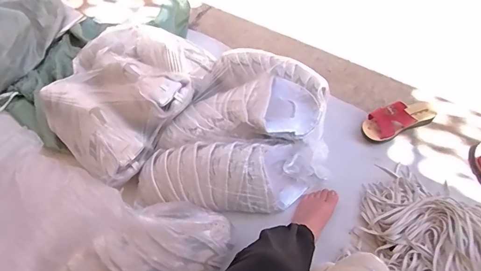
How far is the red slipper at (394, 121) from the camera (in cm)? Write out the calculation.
Edges: (363, 134), (431, 105)
Real size across the line of sight ≈ 20.9 cm
Size in pixels = sqrt((431 - 363)^2 + (134 - 105)^2) = 74 px
Focal length ≈ 360 px
Depth = focal length * real size / size in pixels = 360 * 20.9 / 74 = 101.7 cm
